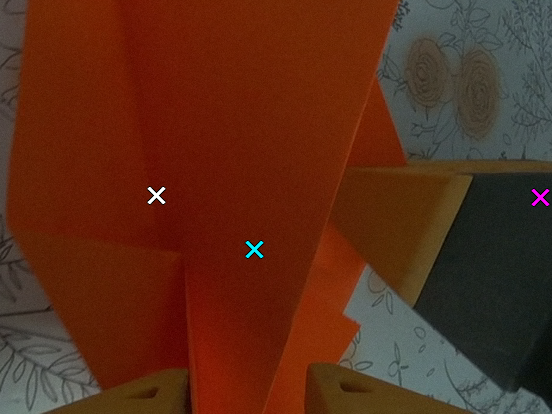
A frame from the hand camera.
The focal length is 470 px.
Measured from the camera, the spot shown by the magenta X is 11.3 cm away.
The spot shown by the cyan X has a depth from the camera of 9.4 cm.
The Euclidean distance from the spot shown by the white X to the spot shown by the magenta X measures 8.8 cm.
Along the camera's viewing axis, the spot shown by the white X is 10.3 cm out.
